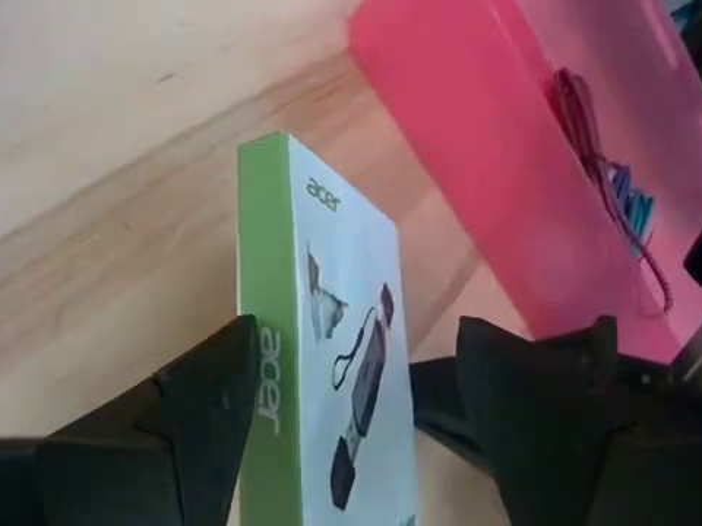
Let me know the depth of the spot at pixel (x=497, y=244).
About 24 cm
From the camera, how far is the spot at pixel (x=227, y=414)?
About 8 cm
The spot at pixel (x=225, y=184) — depth?
About 16 cm
Between the spot at pixel (x=100, y=348) and the spot at pixel (x=497, y=244), what's the distance?
About 19 cm
closer one? the spot at pixel (x=100, y=348) / the spot at pixel (x=329, y=57)
The spot at pixel (x=100, y=348)
How far into the scene is the spot at pixel (x=247, y=412), counting from the camera?
About 9 cm
